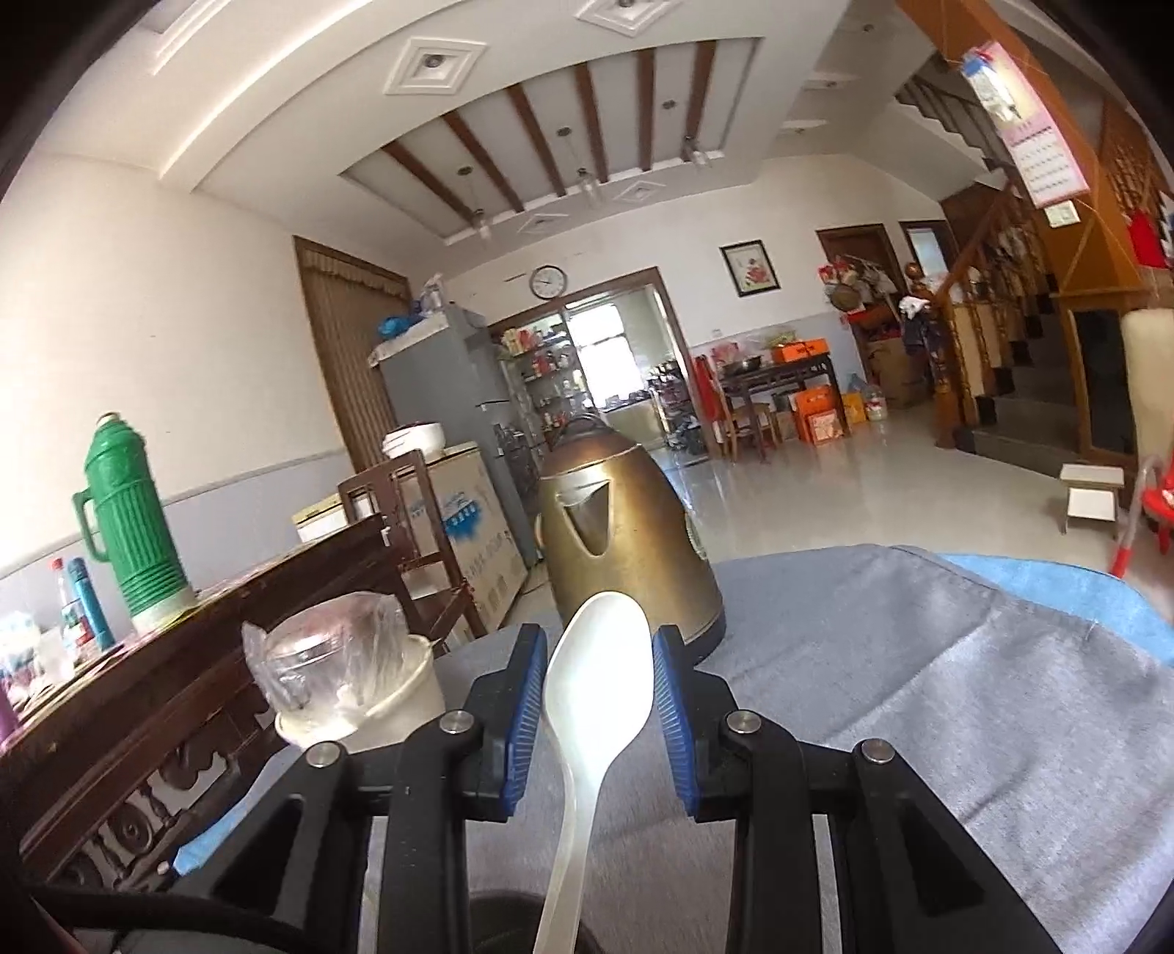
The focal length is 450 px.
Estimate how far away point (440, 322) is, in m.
2.494
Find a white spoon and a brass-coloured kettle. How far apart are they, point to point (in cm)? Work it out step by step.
White spoon: at (596, 697), depth: about 12.1 cm
Brass-coloured kettle: at (613, 521), depth: about 33.9 cm
Offset across the image: about 5.0 cm
Depth offset = 33.9 - 12.1 = 21.8 cm
Straight-line distance = sqrt(offset across the image^2 + depth offset^2) = sqrt(5.0^2 + 21.8^2) = 22.4 cm
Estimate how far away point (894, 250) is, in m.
3.467
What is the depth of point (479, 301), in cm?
407.0
